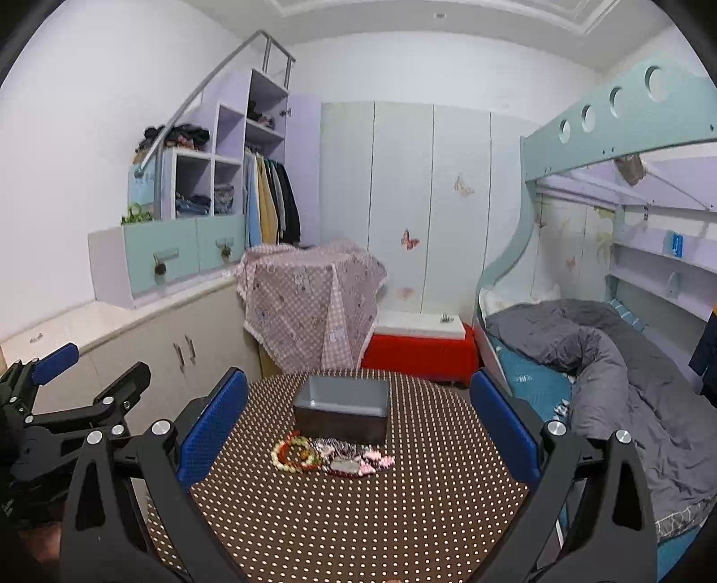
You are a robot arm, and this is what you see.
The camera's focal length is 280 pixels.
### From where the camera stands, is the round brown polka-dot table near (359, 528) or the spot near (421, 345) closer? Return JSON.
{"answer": "round brown polka-dot table"}

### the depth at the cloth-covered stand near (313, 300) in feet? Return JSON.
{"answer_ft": 4.0}

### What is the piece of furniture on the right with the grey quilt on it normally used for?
It is normally used for sleeping or resting.

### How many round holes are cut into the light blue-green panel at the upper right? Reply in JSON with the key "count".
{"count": 4}

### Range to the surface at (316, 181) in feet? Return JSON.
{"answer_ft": 5.7}

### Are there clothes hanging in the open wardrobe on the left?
Yes, several are hanging there.

